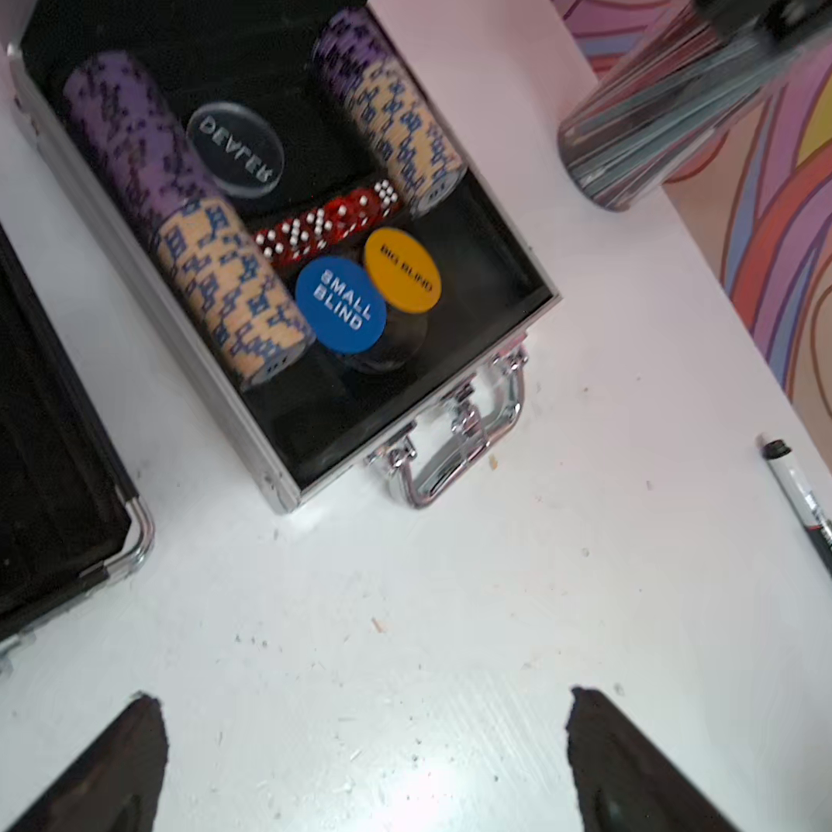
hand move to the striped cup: Right: 202 mm, then up: 97 mm, then forward: 342 mm
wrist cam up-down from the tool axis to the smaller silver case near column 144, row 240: Up: 58 mm
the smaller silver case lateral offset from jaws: Left: 87 mm
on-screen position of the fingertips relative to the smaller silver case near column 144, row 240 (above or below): Below
